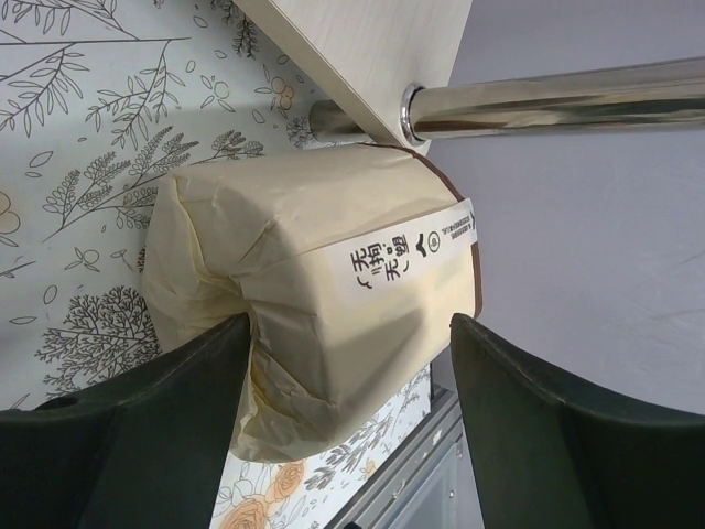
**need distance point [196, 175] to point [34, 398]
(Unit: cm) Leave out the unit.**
10.9

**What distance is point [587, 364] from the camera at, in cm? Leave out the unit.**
38.8

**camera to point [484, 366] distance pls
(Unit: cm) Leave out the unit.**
11.1

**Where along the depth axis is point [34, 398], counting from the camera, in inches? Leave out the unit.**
6.5

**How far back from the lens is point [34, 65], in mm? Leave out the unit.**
149

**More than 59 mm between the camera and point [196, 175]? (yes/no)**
Yes

